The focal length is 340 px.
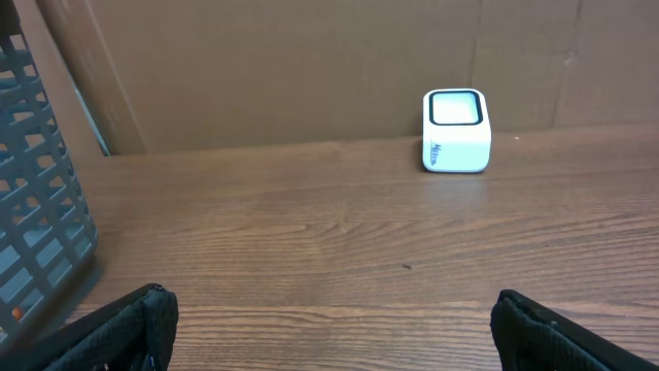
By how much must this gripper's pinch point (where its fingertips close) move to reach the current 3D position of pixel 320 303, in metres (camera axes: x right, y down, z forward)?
(-0.009, 0.073, 0.209)

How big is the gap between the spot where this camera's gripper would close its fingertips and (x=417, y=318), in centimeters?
21.3

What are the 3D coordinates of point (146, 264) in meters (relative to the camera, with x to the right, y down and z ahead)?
(-0.207, 0.087, 0.373)

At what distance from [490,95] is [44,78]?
81.4cm

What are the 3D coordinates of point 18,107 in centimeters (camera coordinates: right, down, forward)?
(-24.0, -6.0, 25.4)

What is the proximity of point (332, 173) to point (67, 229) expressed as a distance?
1.072 feet

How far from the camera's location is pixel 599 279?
0.970ft

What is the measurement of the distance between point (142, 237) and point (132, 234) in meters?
0.02

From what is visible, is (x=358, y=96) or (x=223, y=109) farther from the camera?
(x=223, y=109)

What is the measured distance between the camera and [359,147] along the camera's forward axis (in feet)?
1.93

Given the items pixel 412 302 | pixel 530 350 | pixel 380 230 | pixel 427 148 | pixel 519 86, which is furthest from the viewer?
pixel 519 86

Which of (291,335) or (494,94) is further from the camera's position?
(494,94)

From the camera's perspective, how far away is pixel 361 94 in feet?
1.92

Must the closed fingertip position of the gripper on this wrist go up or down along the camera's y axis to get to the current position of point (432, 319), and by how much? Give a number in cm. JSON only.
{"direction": "down", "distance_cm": 7.7}

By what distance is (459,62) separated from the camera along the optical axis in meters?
0.54

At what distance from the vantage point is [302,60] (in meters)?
0.57

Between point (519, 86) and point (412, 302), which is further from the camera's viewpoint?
point (519, 86)

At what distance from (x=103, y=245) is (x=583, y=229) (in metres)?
0.56

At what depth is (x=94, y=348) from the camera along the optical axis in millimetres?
67

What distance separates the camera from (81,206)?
314 mm

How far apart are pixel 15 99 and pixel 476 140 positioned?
0.48 metres

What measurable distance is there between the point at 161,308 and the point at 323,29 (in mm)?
531

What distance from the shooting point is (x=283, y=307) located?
11.95 inches

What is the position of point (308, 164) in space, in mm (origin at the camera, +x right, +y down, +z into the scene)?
(-38, -36, 550)

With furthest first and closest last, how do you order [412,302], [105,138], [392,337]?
[105,138], [412,302], [392,337]

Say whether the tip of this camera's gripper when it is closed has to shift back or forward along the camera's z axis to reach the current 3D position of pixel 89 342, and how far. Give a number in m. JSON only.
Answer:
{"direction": "back", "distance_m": 0.030}

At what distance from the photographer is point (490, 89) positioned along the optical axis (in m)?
0.56
